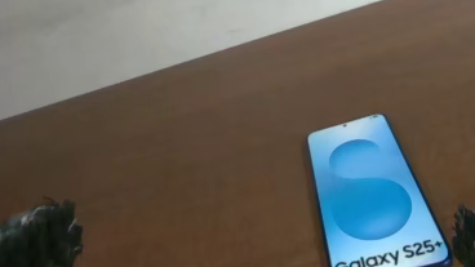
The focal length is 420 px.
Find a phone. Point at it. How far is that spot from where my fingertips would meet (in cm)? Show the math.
Where the fingertips would meet: at (271, 227), depth ≈ 9.5 cm
Phone: at (387, 247), depth ≈ 27.6 cm
Forward = object depth - fingertip depth = 27.6 - 9.5 = 18.1 cm
Right of the fingertips ≈ 7.5 cm
Down from the fingertips ≈ 7.7 cm
Straight-line distance = √(forward² + right² + down²) = √(18.1² + 7.5² + 7.7²) = 21.1 cm
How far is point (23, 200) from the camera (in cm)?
45.5
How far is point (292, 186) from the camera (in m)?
0.353
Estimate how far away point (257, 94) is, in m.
0.497
